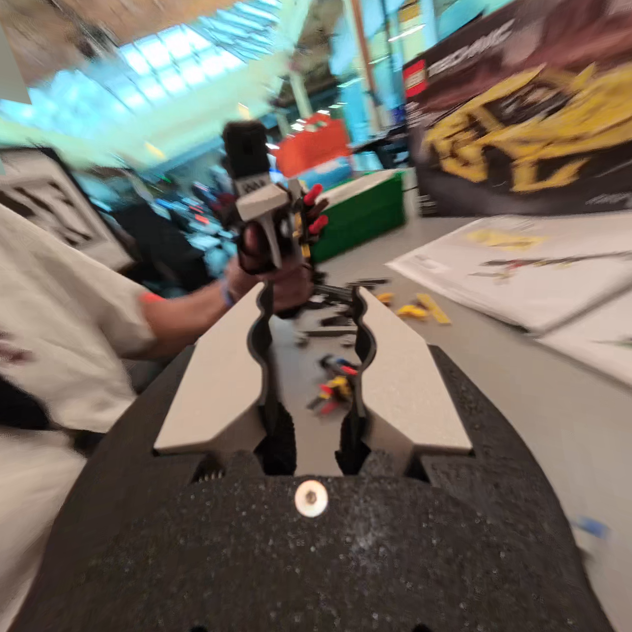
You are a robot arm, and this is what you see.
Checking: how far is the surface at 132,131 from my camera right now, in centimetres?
472.9 centimetres from the camera.
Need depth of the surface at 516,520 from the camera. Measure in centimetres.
Its depth is about 5.0 centimetres.
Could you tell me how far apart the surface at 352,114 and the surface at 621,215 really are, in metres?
I'd say 5.981 metres.
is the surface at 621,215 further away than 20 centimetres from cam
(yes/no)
Yes.
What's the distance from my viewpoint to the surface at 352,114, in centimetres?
I'd say 499.5 centimetres.
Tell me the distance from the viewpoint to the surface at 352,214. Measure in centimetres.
The depth is 54.1 centimetres.
